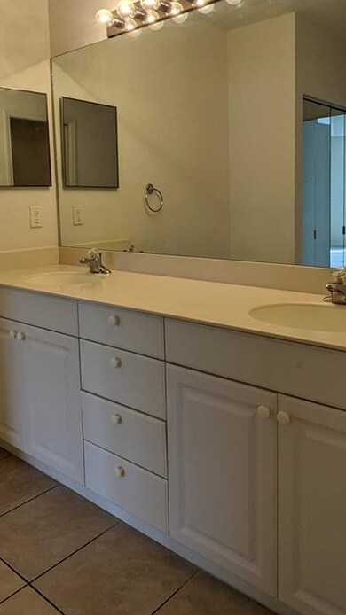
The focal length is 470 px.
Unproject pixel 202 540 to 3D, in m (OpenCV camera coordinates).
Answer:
(0.09, 0.67, 1.46)

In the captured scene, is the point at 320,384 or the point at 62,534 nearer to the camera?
the point at 320,384

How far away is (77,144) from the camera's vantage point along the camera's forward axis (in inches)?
92.8

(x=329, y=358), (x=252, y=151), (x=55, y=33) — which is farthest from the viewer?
(x=55, y=33)

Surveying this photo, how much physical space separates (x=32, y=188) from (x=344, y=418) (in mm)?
1933

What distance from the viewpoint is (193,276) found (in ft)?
6.48

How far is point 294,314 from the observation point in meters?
1.50

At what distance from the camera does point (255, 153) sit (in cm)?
172

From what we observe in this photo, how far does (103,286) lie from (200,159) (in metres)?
0.66

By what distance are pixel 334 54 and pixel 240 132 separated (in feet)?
1.43

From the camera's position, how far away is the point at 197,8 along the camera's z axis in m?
1.75

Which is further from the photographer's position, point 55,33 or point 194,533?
point 55,33

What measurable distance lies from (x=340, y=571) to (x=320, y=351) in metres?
0.53

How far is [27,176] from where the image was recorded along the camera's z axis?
7.75 feet

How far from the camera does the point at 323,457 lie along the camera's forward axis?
1.14 metres

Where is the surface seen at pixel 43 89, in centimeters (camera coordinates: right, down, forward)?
(-67, -114, 236)

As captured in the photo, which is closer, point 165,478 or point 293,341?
point 293,341

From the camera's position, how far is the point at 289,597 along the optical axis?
1.29 meters

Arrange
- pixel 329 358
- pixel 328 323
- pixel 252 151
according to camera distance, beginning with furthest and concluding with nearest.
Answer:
1. pixel 252 151
2. pixel 328 323
3. pixel 329 358

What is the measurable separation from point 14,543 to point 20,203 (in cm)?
149

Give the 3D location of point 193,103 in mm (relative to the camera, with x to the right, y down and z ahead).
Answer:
(88, -864, 1881)

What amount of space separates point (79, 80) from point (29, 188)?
1.98 ft

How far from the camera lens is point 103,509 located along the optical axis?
74.7 inches
